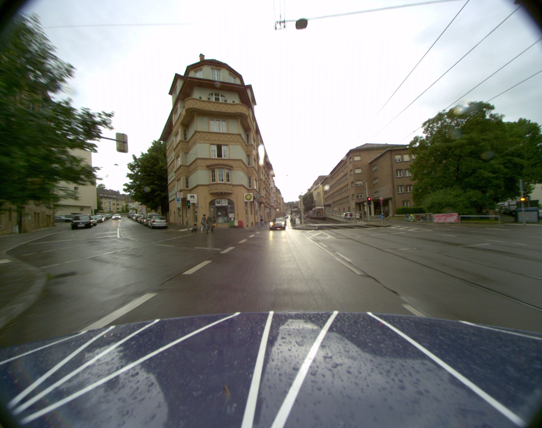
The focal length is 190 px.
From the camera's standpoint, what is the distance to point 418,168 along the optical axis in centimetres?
2697

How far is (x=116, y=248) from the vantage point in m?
10.4

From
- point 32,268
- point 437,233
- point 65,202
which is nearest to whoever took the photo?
point 65,202

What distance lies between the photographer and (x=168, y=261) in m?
7.22

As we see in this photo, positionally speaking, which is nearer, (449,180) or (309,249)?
(309,249)

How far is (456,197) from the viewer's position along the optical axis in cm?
2228

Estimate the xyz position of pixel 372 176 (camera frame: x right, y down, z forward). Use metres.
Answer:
(25.96, -10.16, 49.37)

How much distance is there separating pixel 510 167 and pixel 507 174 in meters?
1.92

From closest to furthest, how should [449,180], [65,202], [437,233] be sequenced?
1. [65,202]
2. [437,233]
3. [449,180]

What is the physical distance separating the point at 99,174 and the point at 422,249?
38.1 feet

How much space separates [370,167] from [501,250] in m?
48.0

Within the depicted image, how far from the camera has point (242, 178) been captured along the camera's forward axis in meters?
23.9

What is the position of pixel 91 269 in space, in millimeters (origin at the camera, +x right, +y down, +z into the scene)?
(-6156, 1803, 6479)

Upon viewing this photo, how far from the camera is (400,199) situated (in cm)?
4011

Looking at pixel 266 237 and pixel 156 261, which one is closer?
pixel 156 261

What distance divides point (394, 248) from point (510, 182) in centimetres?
2849

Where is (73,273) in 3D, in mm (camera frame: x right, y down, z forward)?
(-6291, 1814, 6024)

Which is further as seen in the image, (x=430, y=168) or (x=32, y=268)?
(x=430, y=168)

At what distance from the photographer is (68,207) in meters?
4.32

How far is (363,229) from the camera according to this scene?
55.5 ft

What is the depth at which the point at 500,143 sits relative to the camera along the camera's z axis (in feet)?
77.6

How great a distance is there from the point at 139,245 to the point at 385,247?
516 inches

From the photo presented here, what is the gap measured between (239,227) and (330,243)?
14.9 metres
